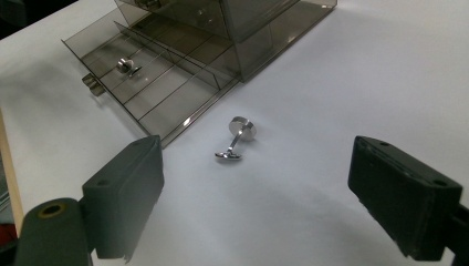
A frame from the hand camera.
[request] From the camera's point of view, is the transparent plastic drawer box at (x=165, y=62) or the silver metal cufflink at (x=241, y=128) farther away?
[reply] The transparent plastic drawer box
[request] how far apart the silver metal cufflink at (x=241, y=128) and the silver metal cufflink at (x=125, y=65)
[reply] 6.5 inches
